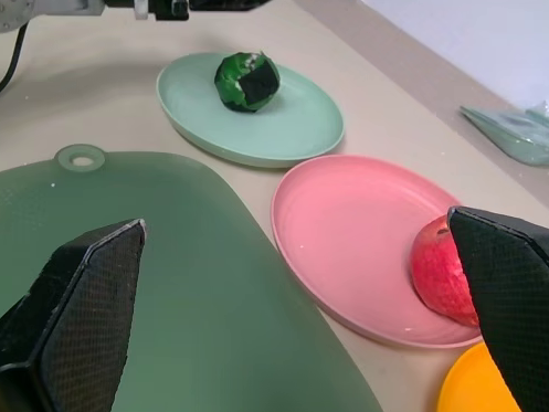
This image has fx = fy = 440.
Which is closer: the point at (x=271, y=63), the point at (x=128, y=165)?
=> The point at (x=128, y=165).
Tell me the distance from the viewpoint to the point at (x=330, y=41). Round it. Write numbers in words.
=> Sixty-nine centimetres.
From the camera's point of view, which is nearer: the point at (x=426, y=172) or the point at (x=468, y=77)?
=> The point at (x=426, y=172).
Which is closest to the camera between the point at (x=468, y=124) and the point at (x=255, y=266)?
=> The point at (x=255, y=266).
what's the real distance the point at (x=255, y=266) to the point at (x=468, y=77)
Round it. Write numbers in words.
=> Sixty centimetres.
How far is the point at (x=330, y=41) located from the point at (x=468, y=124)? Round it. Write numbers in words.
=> Twenty-four centimetres.
